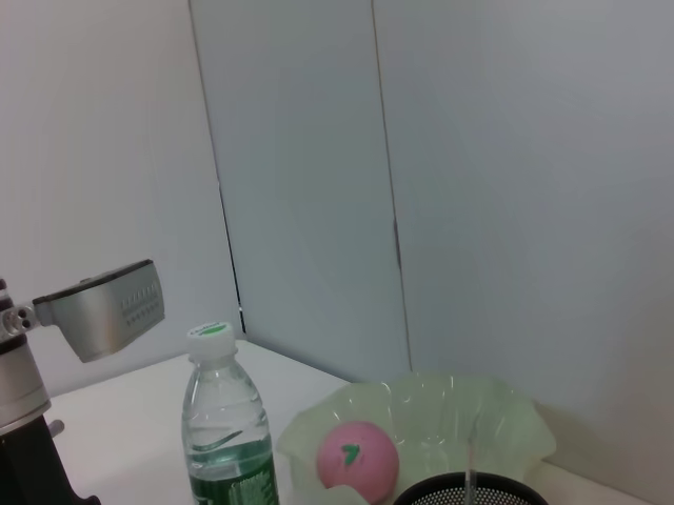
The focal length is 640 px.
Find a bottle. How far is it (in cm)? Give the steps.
Pixel: (225, 426)
Opposite edges: (182, 421), (265, 411)
Span in the image = sqrt((265 - 182)^2 + (421 - 411)^2) = 84 px
Physical span ≈ 5.5 cm
Distance from the camera = focal length * physical span / span in the image = 640 * 5.5 / 84 = 41.9 cm
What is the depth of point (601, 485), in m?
0.511
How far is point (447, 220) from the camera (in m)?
0.574
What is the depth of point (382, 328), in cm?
69.0
